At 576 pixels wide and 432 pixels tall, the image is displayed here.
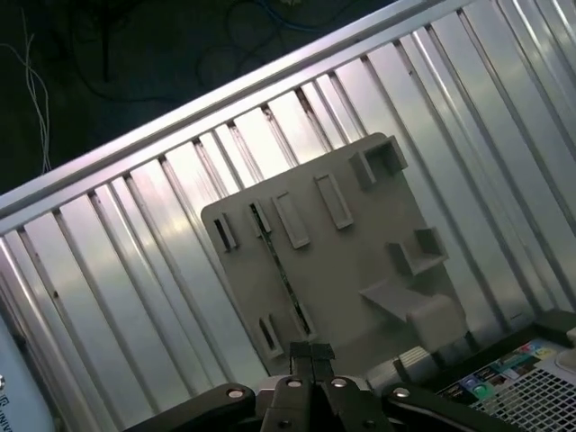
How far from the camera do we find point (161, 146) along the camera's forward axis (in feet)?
1.20

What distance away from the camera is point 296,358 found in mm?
150

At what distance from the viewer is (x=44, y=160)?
1.18m

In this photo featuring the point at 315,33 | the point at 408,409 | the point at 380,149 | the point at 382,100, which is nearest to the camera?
the point at 408,409

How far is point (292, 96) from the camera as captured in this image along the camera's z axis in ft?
1.23

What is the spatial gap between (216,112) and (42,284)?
0.25 meters

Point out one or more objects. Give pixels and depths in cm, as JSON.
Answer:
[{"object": "grey fixture plate", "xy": [360, 261], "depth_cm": 36.1}]

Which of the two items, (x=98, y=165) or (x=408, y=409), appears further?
(x=98, y=165)

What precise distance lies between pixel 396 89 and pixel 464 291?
22.5 cm

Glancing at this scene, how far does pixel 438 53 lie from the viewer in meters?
0.38

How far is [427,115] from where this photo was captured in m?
0.38

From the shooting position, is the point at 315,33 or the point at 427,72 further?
the point at 315,33

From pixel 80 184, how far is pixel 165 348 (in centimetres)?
18.8

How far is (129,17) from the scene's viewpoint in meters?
1.20

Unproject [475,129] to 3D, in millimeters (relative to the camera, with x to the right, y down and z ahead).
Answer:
(203, -99, 379)

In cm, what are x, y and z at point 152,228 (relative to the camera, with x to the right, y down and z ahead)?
(-13.8, 0.7, 36.7)

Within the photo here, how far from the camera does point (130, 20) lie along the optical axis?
3.931 feet

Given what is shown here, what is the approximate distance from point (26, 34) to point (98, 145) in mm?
450
